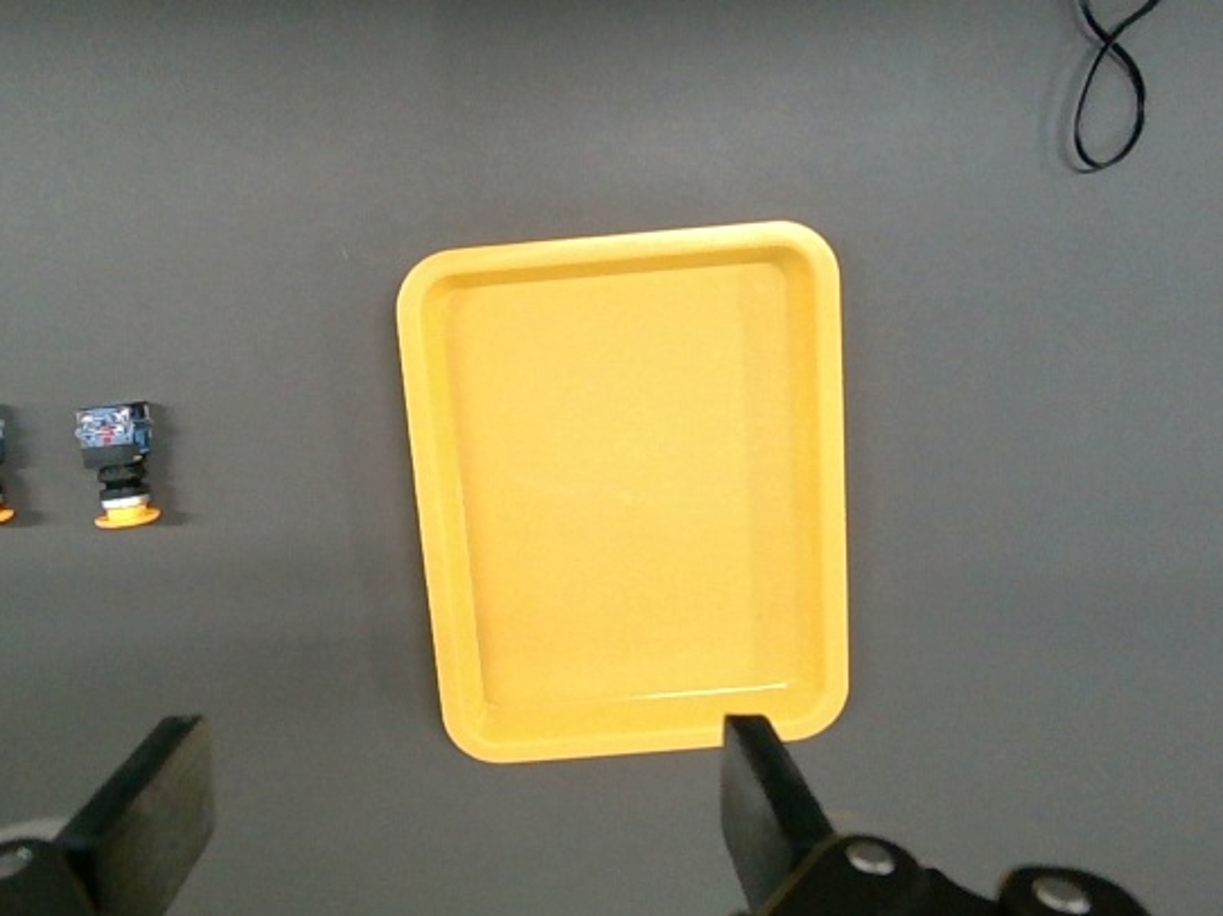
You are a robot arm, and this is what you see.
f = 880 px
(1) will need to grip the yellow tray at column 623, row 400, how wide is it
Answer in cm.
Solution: 26.2 cm.
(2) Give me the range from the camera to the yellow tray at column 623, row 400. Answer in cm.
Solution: 56.0 cm.
